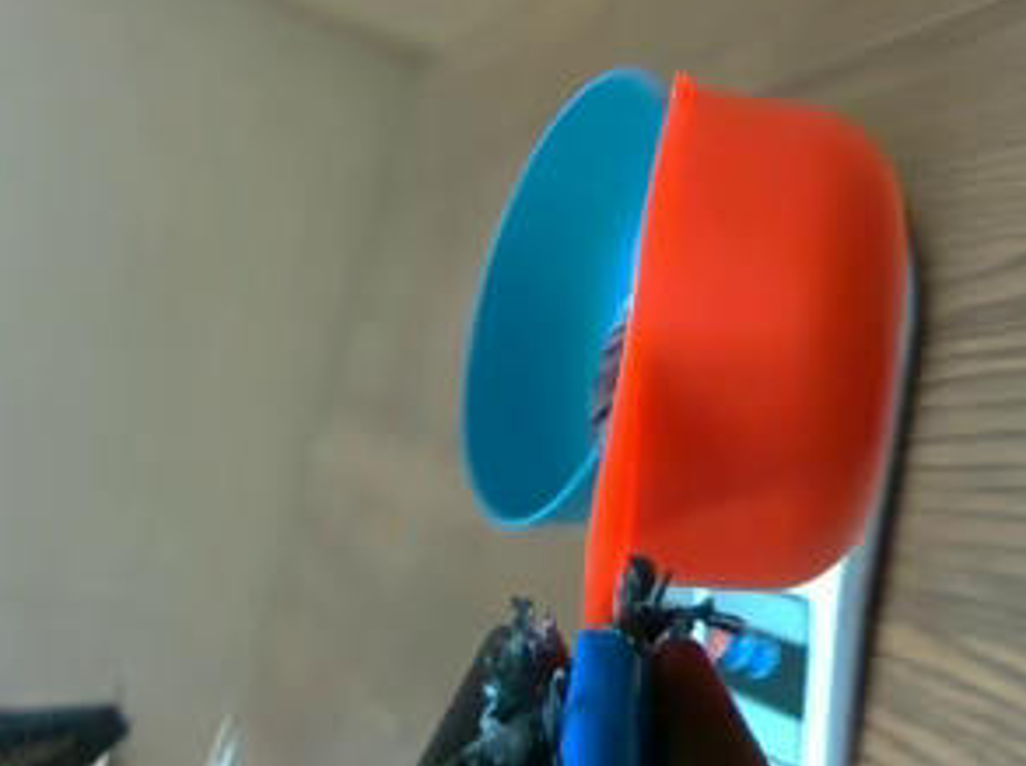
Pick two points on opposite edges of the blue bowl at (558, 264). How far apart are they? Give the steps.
Physical span ≈ 16.9 cm
Edge pixels: (509, 527), (595, 81)
Span in the image = √((595 - 509)² + (527 - 81)²) = 454 px
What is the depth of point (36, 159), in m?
1.031
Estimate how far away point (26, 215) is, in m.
1.030
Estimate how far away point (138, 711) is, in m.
1.087
